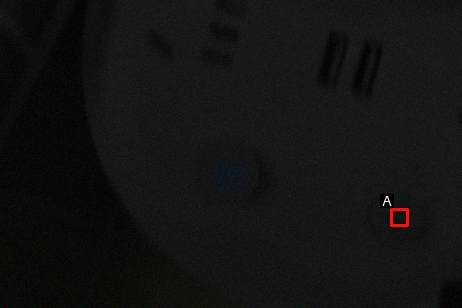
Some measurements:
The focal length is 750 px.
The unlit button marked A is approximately 0.016 m in width.
